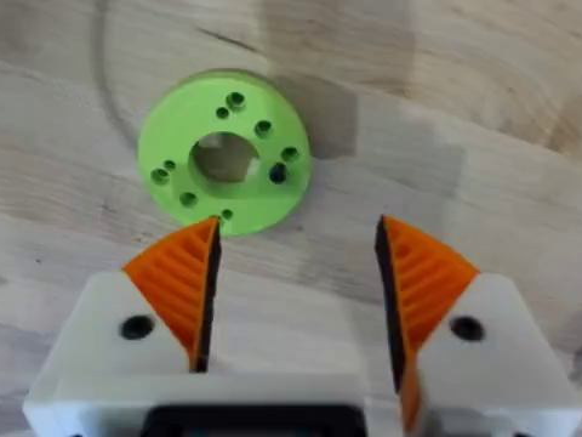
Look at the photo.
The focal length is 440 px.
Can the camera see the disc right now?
Yes
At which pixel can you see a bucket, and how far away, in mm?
I can't see the bucket here.
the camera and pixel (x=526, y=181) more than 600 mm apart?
No
